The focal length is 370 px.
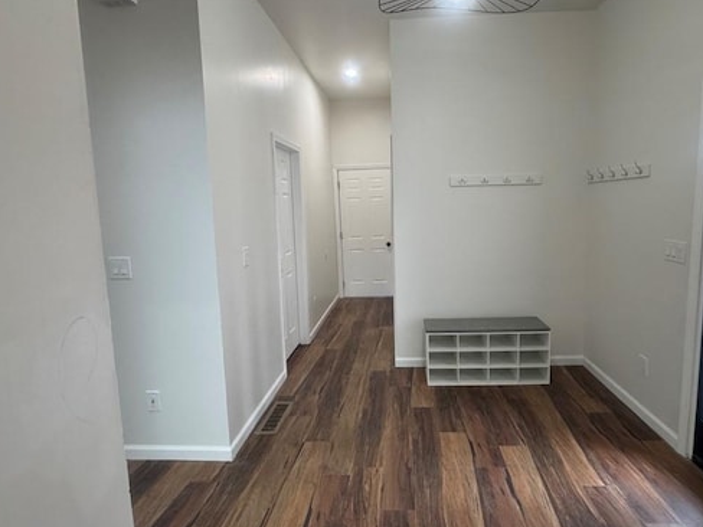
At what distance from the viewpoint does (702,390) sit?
75.2 inches

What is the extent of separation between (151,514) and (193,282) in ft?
3.78

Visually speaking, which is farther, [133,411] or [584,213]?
[584,213]

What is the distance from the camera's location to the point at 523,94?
9.51 ft

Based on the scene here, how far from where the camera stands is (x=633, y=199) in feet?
7.73

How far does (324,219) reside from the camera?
510 centimetres

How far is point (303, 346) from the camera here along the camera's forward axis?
4160 millimetres

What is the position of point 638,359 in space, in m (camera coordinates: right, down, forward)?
(1.97, 0.65, 2.40)

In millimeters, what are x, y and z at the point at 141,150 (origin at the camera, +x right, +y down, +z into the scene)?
(-1136, -632, 2156)

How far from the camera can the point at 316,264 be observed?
4.60m

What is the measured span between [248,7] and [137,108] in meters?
1.14

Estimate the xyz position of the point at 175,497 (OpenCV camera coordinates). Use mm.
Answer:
(-898, 1210, 2126)

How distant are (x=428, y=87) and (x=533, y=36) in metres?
0.93

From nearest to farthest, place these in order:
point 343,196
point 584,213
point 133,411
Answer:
point 133,411, point 584,213, point 343,196

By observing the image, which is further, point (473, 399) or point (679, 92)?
point (473, 399)

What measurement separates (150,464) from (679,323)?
322cm

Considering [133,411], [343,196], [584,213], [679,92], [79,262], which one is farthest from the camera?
[343,196]

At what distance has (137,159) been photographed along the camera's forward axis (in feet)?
7.10

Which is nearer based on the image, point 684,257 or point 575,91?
point 684,257

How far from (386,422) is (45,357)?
2.22 meters

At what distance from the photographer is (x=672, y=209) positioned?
2.02 metres

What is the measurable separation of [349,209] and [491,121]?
10.1 ft

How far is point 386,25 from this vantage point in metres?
3.07
